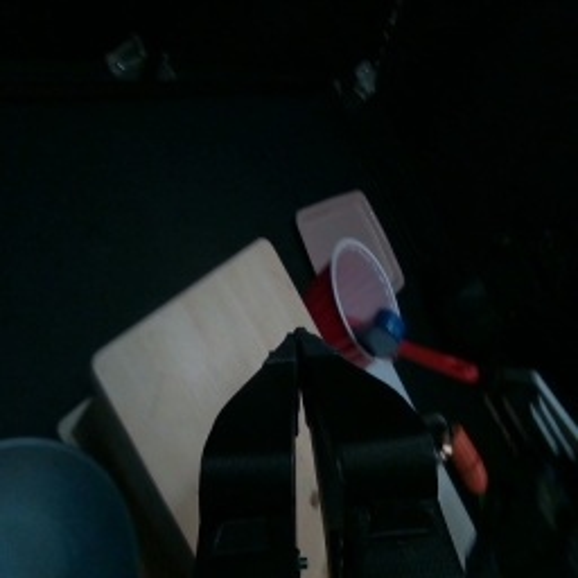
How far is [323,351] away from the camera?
0.393 feet

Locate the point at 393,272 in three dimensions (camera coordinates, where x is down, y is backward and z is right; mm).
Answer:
(-26, -569, 165)

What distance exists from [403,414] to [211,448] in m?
0.043

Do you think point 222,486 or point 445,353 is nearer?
point 222,486

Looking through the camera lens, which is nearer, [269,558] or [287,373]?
[269,558]

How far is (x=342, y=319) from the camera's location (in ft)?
0.942

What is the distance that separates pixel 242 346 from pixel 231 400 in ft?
0.445

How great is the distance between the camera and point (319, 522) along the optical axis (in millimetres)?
209

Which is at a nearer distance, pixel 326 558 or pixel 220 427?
pixel 220 427

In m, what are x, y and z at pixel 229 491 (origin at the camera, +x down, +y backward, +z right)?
(0.029, -0.070, -0.012)

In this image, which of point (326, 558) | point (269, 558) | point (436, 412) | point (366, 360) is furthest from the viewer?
point (436, 412)

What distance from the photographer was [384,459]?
0.072 metres

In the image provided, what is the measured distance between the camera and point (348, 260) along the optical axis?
13.48 inches

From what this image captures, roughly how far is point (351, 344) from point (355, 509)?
221 mm

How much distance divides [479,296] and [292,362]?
1.813 ft

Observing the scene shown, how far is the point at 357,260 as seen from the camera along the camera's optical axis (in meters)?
0.350

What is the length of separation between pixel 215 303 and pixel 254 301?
2.8cm

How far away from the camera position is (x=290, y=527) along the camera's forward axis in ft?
0.229

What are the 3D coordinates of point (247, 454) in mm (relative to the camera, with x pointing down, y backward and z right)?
(25, -72, -9)

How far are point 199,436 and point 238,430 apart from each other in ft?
0.420

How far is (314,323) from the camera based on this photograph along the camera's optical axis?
11.90 inches

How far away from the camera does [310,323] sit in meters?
0.272

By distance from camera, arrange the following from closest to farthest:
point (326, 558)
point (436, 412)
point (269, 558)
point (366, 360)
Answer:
point (269, 558), point (326, 558), point (366, 360), point (436, 412)
